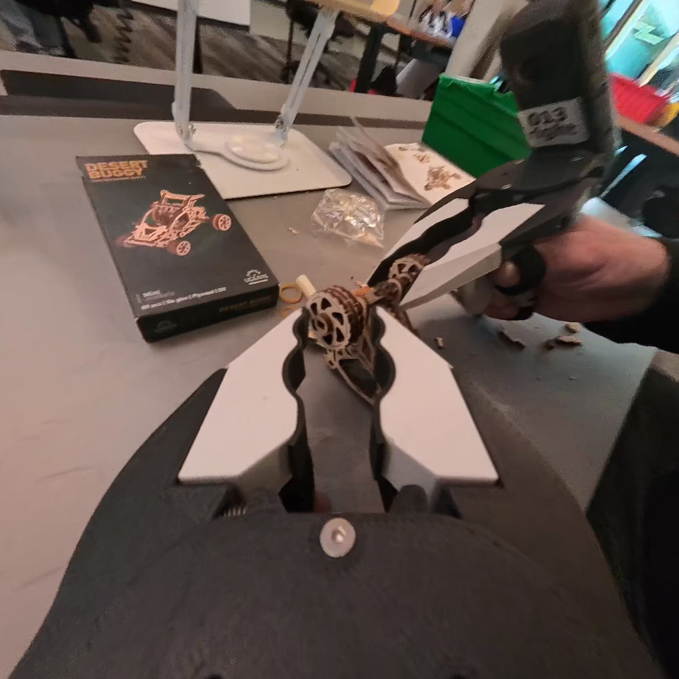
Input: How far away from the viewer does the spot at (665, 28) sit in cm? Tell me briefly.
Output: It's 391.6 cm away.
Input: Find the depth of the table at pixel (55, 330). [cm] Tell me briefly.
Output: Around 17.2 cm.
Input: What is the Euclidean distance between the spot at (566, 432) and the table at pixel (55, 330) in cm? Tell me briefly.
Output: It comes to 36.6 cm.
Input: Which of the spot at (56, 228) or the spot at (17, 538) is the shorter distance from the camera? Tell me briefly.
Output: It's the spot at (17, 538).
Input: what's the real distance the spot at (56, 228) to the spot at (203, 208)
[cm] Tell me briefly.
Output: That's roughly 10.7 cm.
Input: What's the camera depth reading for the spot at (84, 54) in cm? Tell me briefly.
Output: 199.9 cm, roughly.
